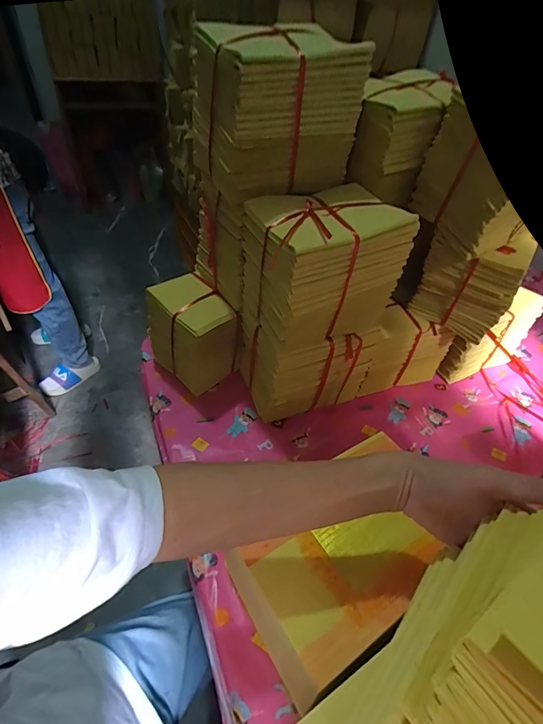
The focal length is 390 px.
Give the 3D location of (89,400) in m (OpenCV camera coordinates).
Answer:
(-0.708, 0.149, 1.503)

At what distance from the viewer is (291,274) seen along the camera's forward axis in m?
0.392

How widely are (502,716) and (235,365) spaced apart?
20.87 inches

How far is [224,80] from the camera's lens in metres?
0.405

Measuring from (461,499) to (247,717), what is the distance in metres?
0.285

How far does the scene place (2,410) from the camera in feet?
4.804

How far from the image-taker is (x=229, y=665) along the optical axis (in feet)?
1.259

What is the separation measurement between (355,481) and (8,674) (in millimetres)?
447

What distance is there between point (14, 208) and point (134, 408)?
2.476 ft

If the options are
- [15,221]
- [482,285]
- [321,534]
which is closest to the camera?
[321,534]

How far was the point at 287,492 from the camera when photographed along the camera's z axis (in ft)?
1.013

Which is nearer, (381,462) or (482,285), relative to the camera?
(381,462)

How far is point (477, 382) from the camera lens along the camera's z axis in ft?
2.284

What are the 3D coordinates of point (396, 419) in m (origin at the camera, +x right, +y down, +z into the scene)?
(0.202, 0.093, 0.626)

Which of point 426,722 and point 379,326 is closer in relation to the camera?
point 426,722

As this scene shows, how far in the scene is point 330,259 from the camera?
40.1cm

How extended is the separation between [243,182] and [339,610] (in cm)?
44.7

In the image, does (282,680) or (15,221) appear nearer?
(282,680)

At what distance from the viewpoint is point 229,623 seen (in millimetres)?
408

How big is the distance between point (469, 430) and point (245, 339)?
385 mm

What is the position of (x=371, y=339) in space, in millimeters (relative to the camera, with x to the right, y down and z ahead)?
(141, -32, 545)

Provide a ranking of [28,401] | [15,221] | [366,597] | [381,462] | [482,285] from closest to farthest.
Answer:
[381,462] < [366,597] < [482,285] < [15,221] < [28,401]

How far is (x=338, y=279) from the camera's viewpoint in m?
0.428
